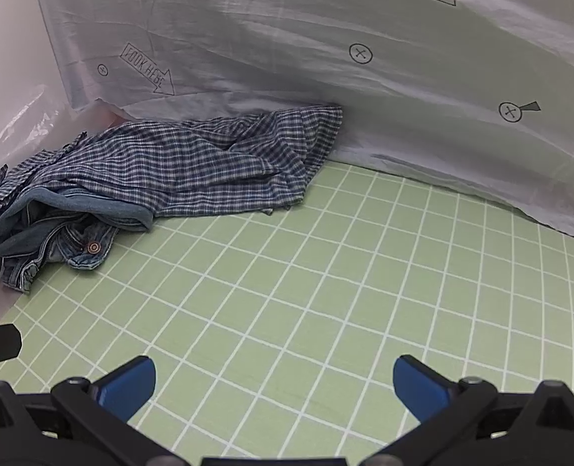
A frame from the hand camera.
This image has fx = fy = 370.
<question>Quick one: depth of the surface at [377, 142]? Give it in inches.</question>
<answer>19.2 in</answer>
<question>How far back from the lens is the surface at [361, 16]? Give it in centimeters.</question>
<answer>37.0 cm</answer>
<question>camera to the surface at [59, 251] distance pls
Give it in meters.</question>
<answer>0.390 m</answer>
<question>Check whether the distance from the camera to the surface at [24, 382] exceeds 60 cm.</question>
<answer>no</answer>
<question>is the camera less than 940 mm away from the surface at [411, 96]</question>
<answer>yes</answer>
